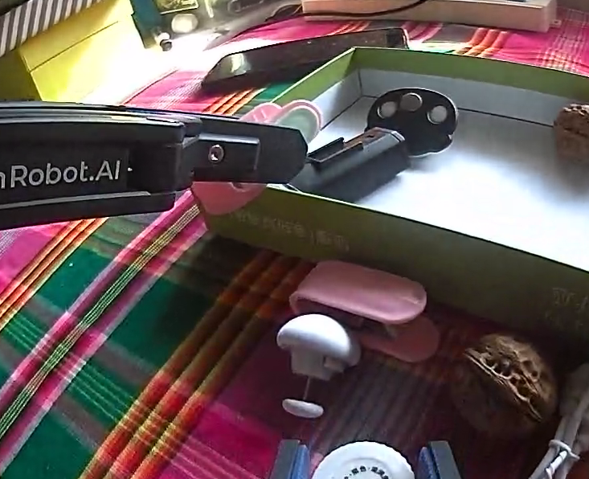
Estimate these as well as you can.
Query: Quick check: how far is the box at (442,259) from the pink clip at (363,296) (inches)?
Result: 1.1 inches
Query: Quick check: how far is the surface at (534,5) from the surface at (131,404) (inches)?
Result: 16.9 inches
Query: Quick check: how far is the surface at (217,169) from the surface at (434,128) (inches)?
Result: 5.4 inches
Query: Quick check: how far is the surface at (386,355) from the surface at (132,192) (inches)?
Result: 4.0 inches
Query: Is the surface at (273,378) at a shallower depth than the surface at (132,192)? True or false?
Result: false
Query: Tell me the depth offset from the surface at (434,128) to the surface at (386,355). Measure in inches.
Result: -3.0 inches
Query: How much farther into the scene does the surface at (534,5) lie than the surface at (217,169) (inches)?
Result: 9.1 inches
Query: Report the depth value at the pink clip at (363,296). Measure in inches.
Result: 5.9 inches
